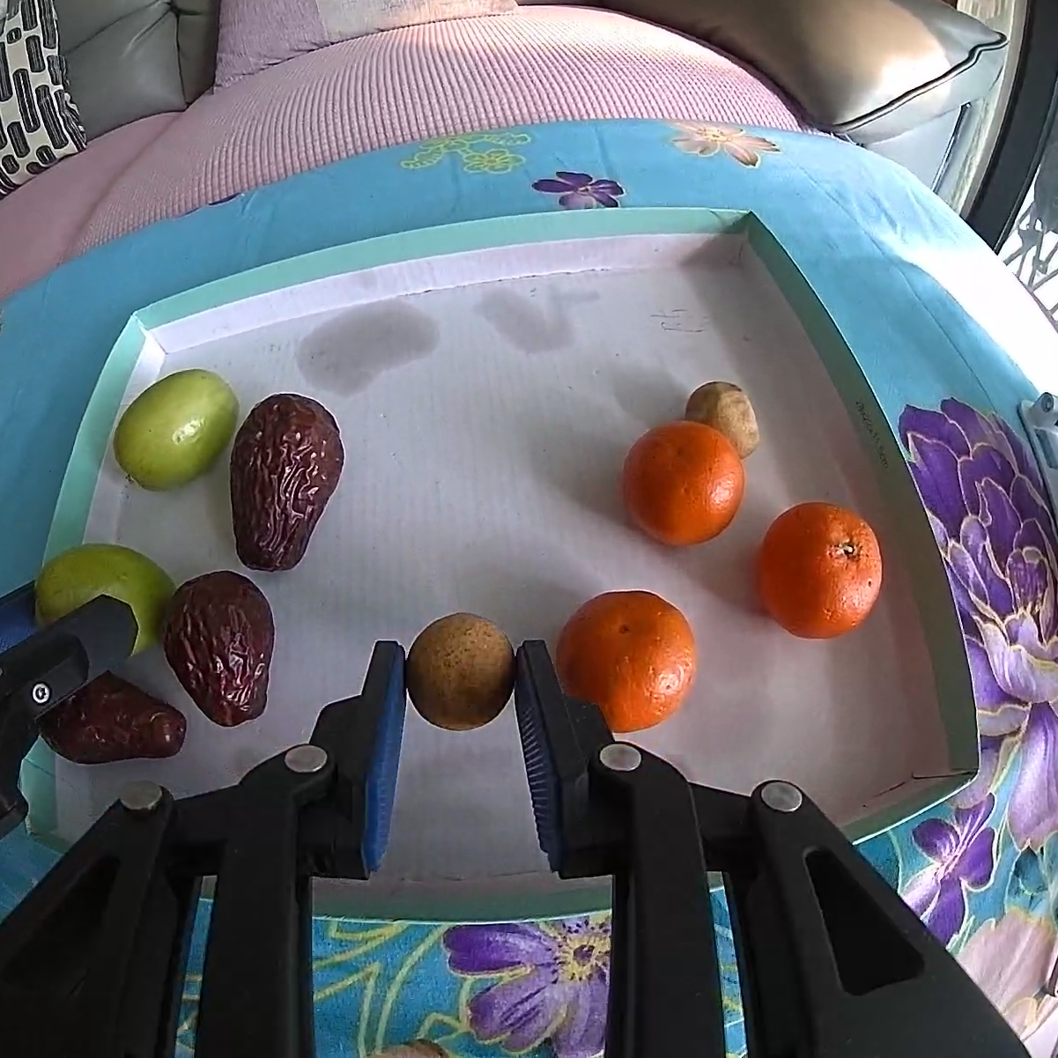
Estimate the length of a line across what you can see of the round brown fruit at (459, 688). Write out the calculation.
True span ≈ 2.7 cm
Edges: (458, 731), (463, 612)
Apparent span = √((463 - 458)² + (731 - 612)²) = 119 px
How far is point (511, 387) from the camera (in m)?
0.192
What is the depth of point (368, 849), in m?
0.068
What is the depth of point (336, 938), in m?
0.120
